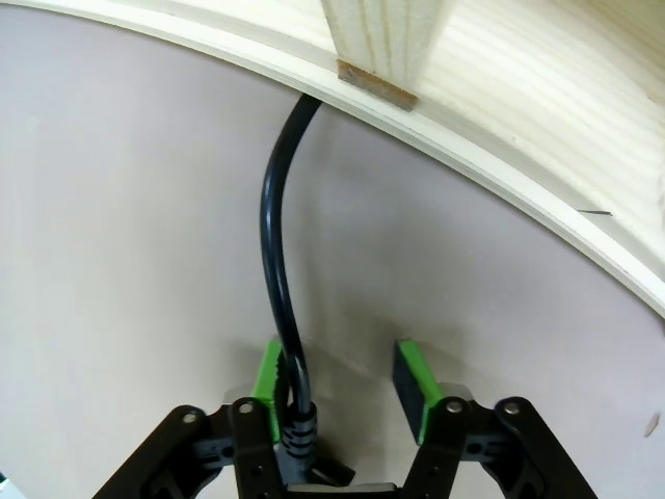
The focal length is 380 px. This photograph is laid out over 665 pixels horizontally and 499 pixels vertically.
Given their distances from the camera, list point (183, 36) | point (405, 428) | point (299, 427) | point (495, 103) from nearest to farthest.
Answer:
point (495, 103)
point (183, 36)
point (299, 427)
point (405, 428)

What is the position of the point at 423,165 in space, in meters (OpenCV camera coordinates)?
(0.035, -0.036, 0.141)

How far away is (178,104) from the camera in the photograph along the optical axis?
149 millimetres

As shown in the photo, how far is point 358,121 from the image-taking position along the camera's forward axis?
14.1 centimetres

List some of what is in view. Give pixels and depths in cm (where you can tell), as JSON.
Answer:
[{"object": "cable", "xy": [275, 208]}, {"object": "plug", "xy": [299, 437], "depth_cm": 13.3}]

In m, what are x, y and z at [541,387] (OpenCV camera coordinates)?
(0.096, 0.060, 0.149)

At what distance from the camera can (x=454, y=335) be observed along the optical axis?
5.90 inches

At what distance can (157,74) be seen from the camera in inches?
5.81

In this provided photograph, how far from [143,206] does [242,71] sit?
75 millimetres

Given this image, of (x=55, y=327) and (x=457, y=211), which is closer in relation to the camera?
(x=457, y=211)

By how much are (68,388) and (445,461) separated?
219mm

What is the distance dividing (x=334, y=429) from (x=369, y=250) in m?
0.085

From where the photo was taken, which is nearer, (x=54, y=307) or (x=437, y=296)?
(x=437, y=296)

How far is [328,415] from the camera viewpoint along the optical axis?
16.2cm

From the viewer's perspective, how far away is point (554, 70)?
0.227 ft

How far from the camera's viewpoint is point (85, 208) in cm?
16.3

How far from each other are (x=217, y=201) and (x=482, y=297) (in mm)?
117

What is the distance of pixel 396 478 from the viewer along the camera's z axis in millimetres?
164
